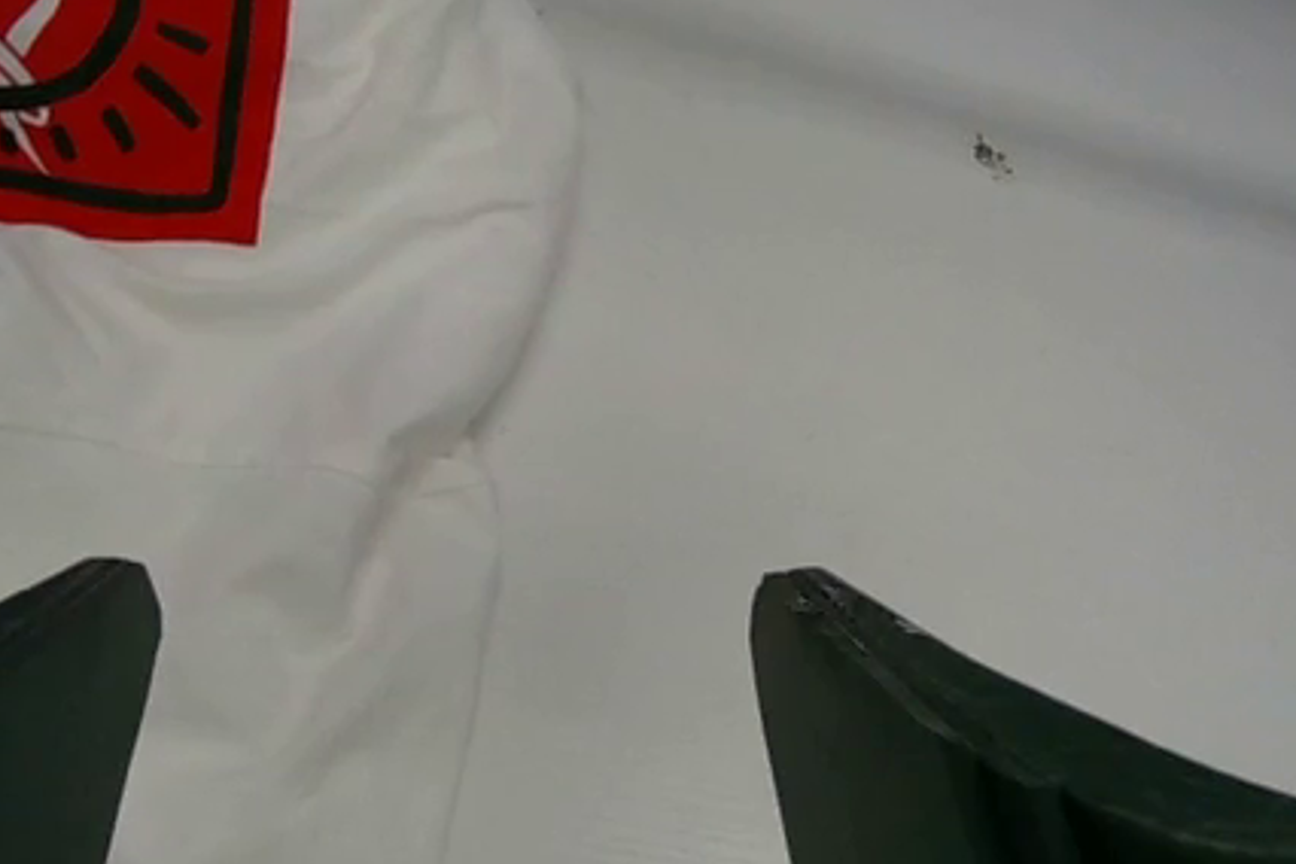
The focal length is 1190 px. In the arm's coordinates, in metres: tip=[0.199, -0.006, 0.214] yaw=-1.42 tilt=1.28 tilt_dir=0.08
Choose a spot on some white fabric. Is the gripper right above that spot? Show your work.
White fabric: pixel (238, 418)
Where the gripper would land: (310, 780)
Gap right in the image ≈ -0.029 m
Gap up in the image ≈ 0.109 m
Image right, in the arm's axes = (cos(yaw), sin(yaw)) = (cos(-1.42), sin(-1.42)) = (0.150, -0.989)
Image up, in the arm's axes = (-sin(yaw), cos(yaw)) = (0.989, 0.150)
Move = gap right × image right + gap up × image up = -0.029 × (0.150, -0.989) + 0.109 × (0.989, 0.150) = (0.103, 0.045) m
Goal = tip + move = (0.199, -0.006) + (0.103, 0.045) = (0.302, 0.039) m
Length of the move = √(0.103² + 0.045²) = 0.112 m
Lined up (within 0.02 m)? 0.112 ≥ 0.02, so no
